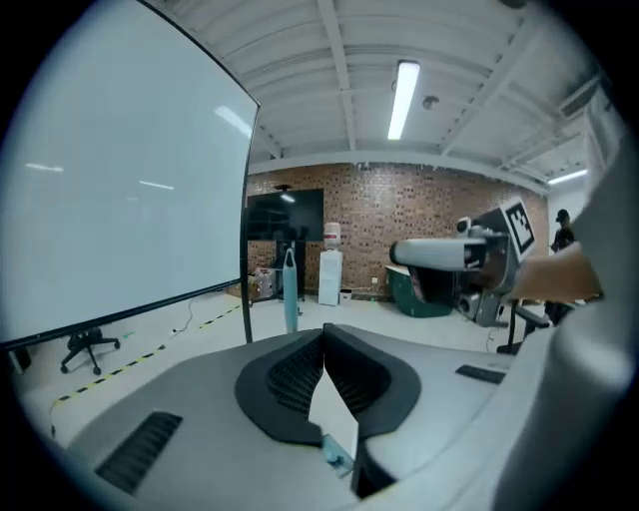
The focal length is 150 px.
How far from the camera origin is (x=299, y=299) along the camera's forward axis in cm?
232.5

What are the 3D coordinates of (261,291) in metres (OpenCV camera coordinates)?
(-0.966, 0.654, 2.301)

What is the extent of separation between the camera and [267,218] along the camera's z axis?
79.25 inches

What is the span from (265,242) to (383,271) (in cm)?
219.7

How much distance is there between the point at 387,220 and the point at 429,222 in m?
0.710

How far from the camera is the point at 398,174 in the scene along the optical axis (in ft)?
7.052

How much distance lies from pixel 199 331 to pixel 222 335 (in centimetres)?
27.7

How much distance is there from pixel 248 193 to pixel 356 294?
285.4 centimetres

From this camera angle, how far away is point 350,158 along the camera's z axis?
89.03 inches

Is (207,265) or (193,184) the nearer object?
(193,184)

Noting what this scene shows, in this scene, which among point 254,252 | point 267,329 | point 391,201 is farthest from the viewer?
point 254,252

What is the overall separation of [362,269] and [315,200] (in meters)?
1.340

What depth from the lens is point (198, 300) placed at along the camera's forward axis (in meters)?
1.871

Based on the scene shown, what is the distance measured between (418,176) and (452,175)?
26.36 inches

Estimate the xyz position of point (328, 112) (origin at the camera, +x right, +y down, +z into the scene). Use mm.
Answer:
(113, -1904, 1607)

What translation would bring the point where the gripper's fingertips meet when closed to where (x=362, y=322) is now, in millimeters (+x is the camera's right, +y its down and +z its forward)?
(503, 811, 1574)

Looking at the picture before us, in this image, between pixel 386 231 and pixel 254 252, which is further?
pixel 254 252

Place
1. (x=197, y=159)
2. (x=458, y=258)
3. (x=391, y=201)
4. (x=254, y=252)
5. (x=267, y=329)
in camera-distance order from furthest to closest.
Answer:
1. (x=254, y=252)
2. (x=391, y=201)
3. (x=267, y=329)
4. (x=197, y=159)
5. (x=458, y=258)

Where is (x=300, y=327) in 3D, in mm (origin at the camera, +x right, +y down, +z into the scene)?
(-228, 843, 1545)

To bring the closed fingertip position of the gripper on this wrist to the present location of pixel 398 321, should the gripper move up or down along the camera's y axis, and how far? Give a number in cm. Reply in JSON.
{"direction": "down", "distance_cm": 83.1}

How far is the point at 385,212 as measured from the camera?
2254mm

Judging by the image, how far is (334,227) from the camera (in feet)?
7.142

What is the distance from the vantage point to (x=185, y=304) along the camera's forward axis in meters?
1.664

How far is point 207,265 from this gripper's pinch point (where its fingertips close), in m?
0.501

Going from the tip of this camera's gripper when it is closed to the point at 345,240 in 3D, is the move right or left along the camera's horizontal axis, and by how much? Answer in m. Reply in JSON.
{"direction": "right", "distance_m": 0.406}

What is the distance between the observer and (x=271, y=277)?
2.359 metres

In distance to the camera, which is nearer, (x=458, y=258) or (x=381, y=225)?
(x=458, y=258)
